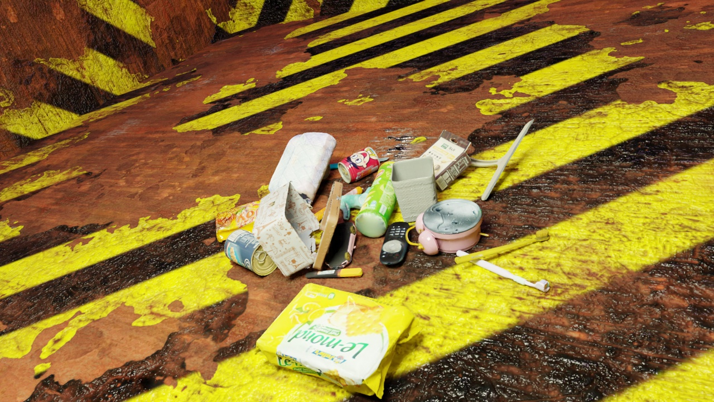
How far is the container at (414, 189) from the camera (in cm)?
111.5
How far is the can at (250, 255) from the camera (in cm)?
111.3
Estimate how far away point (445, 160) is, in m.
1.20
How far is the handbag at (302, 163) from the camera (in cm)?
132.0
